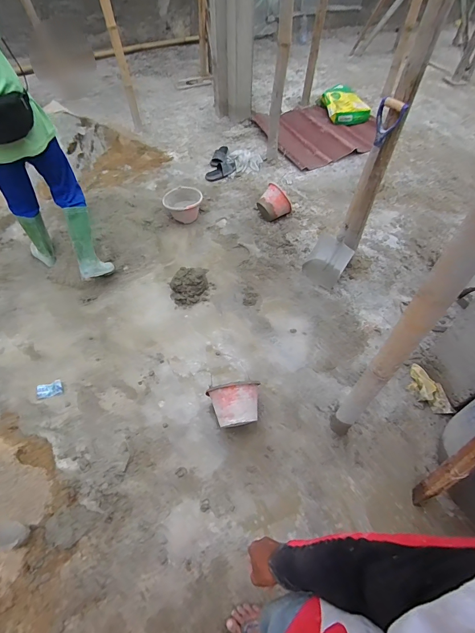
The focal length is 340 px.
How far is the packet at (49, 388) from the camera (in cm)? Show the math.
Opposite edges: (35, 394), (63, 386)
Physical size ≈ 13.0 cm
Size in pixels = √((63 - 35)² + (394 - 386)²) = 29 px
Distance = focal length × physical size / size in pixels = 340 × 13.0 / 29 = 152.4 cm
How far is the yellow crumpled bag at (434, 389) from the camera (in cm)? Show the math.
Opposite edges: (409, 369), (455, 411)
Physical size ≈ 28.6 cm
Size in pixels = √((455 - 409)² + (411 - 369)²) = 62 px
Distance = focal length × physical size / size in pixels = 340 × 28.6 / 62 = 156.8 cm
